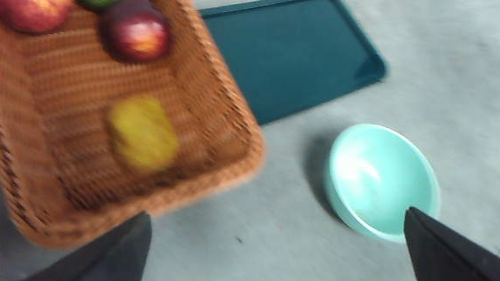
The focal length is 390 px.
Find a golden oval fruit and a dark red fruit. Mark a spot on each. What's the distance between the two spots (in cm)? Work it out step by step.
Golden oval fruit: at (143, 132), depth ≈ 32.7 cm
Dark red fruit: at (136, 30), depth ≈ 36.6 cm
Gap in the image plane ≈ 9.6 cm
Depth gap = 36.6 − 32.7 = 3.9 cm
Straight-line distance = √(gap in the image plane² + depth gap²) = √(9.6² + 3.9²) = 10.4 cm
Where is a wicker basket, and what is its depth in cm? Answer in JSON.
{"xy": [222, 103], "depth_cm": 37.7}
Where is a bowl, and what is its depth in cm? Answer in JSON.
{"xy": [381, 180], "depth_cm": 46.0}
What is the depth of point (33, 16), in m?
0.350
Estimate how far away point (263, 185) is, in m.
0.407
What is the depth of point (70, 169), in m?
0.339
